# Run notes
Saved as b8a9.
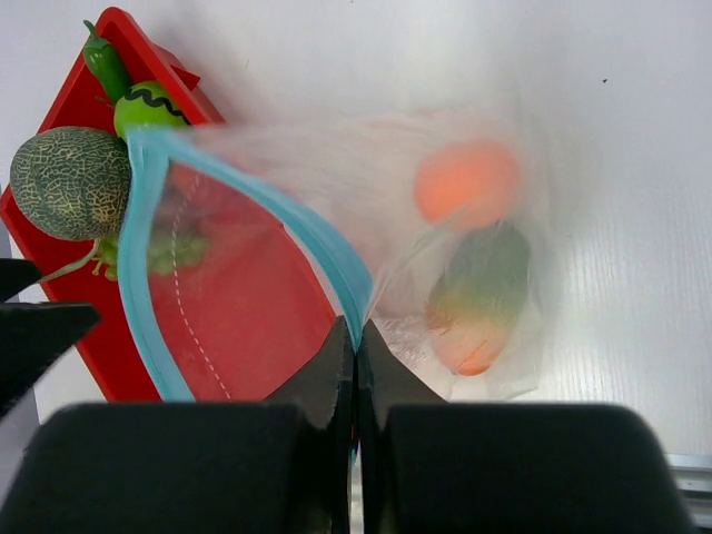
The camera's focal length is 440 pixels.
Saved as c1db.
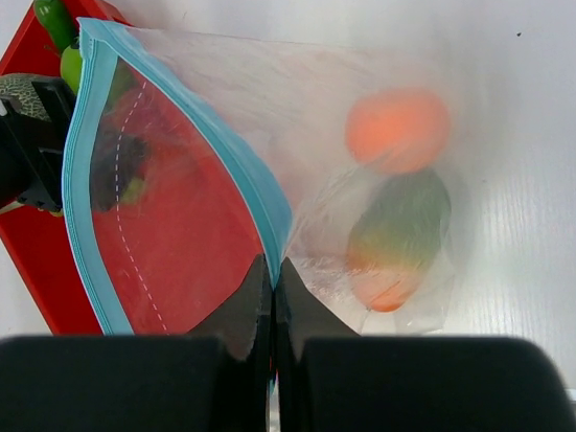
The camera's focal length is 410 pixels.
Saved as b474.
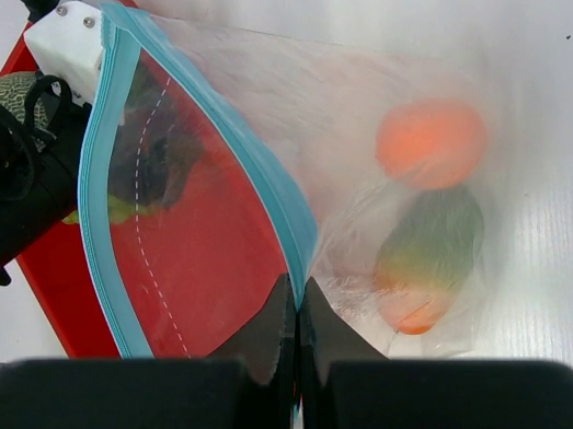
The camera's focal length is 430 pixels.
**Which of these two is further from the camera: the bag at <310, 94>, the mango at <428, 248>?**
The bag

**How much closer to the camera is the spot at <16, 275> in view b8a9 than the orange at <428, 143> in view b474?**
82 millimeters

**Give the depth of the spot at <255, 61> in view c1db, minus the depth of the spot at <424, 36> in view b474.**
53 millimeters

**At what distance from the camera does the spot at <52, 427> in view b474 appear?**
About 31 millimeters

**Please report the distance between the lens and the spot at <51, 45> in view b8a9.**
About 560 millimeters

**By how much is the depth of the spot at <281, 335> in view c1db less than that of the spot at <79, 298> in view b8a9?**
412 millimeters

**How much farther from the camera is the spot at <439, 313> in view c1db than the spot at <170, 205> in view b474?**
168 millimeters

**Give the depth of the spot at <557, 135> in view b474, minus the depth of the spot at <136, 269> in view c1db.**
125 millimeters

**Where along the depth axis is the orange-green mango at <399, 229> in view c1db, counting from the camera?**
About 343 millimeters

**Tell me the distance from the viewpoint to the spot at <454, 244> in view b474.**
About 333 millimeters

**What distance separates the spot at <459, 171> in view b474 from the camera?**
About 335 millimeters

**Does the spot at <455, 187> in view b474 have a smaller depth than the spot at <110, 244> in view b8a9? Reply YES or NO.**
YES

